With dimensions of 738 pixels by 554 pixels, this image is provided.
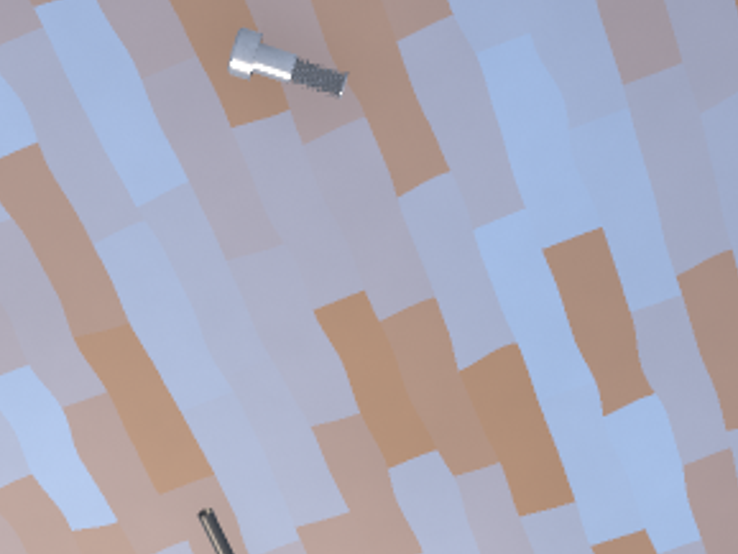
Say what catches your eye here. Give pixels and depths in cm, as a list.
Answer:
- bolt (279, 65): 31.3 cm

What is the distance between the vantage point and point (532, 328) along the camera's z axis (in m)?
0.348

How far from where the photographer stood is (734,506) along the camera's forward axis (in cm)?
36.8

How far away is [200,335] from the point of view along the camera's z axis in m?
0.351

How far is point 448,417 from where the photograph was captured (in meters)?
0.359

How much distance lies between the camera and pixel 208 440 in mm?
363
